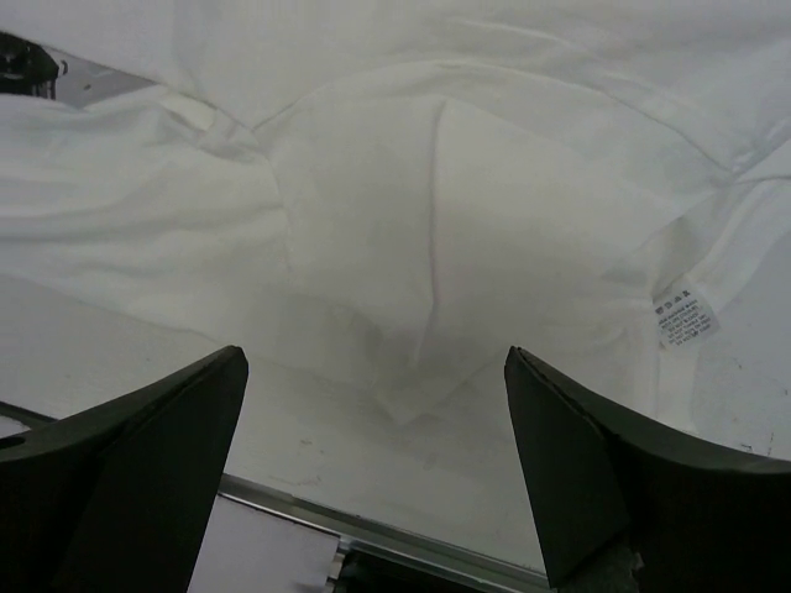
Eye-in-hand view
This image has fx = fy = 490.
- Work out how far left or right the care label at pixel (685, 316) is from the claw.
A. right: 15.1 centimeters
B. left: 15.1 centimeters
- A.
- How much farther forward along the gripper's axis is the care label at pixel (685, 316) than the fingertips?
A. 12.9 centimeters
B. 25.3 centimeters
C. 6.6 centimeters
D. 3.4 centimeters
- C.
